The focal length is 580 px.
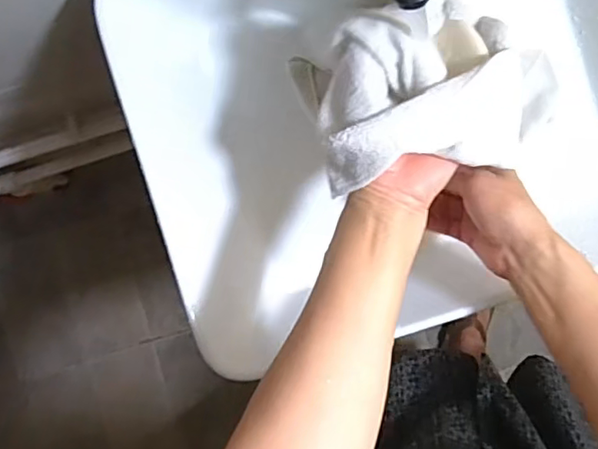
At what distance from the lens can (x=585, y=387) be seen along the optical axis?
367mm

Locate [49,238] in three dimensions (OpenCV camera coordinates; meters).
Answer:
(-0.540, 0.024, 1.400)

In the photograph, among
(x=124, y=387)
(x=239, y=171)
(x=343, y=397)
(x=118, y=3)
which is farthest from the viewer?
(x=124, y=387)

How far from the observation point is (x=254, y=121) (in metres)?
0.60

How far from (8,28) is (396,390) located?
0.68 metres

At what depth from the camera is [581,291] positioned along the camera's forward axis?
37.7 centimetres

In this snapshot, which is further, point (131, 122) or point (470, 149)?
point (131, 122)

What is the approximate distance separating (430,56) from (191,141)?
0.25m

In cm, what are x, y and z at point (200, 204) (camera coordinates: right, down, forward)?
(-8.5, -2.0, 54.2)

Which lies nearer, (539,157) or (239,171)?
(539,157)

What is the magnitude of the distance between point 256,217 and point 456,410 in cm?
40.9

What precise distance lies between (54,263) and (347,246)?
1.16 meters

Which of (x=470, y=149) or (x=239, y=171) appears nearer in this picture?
(x=470, y=149)

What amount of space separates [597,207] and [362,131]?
0.29m

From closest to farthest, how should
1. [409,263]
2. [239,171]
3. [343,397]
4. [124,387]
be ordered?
[343,397] < [409,263] < [239,171] < [124,387]

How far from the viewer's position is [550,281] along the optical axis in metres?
0.39

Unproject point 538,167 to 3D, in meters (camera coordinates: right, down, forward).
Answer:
(0.238, -0.057, 0.540)

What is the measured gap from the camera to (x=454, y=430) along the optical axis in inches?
28.63

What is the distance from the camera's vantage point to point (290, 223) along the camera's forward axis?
60.4 centimetres

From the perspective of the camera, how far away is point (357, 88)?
0.40m

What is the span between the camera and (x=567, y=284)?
0.38 m

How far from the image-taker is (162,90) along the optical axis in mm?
541

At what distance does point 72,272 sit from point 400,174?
116.0 centimetres
